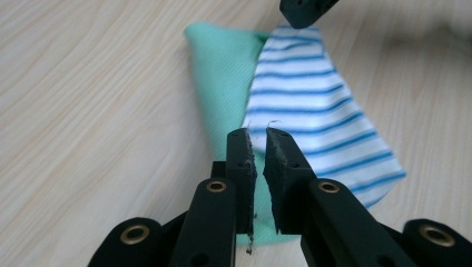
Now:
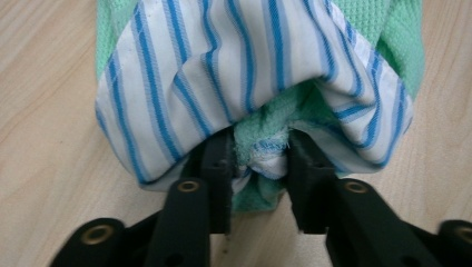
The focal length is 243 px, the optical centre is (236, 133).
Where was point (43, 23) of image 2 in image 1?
[92, 124]
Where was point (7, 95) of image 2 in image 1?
[62, 181]
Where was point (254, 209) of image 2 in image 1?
out of view
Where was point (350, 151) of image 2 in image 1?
hidden
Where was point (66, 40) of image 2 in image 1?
[109, 138]
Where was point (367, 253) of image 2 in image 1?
on the gripper
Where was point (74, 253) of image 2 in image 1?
on the gripper
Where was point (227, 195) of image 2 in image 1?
on the gripper
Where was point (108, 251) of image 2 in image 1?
on the gripper
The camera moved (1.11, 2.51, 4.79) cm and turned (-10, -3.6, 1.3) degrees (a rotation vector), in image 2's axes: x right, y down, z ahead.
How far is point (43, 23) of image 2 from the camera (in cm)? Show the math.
Same point in image 1: (92, 124)
Lens distortion: small
Without the rotation = (92, 124) rotated by (10, 3.6, -1.3) degrees = (109, 85)
Parallax in x = 109 - 43 = 66 px
Pixels from centre = 109 - 236 = -127 px
Depth = (focal length * move right - pixels from centre * move ahead) / parallax = (243 * 1.11 - (-127) * 4.79) / 66 = (269.73 - (-608.33)) / 66 = 878.06 / 66 = 13.3 cm
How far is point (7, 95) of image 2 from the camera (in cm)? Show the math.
Same point in image 1: (62, 181)
Lens distortion: small
Without the rotation = (62, 181) rotated by (10, 3.6, -1.3) degrees = (88, 140)
Parallax in x = 88 - 7 = 81 px
Pixels from centre = 88 - 236 = -148 px
Depth = (focal length * move right - pixels from centre * move ahead) / parallax = (243 * 1.11 - (-148) * 4.79) / 81 = (269.73 - (-708.92)) / 81 = 978.65 / 81 = 12.1 cm
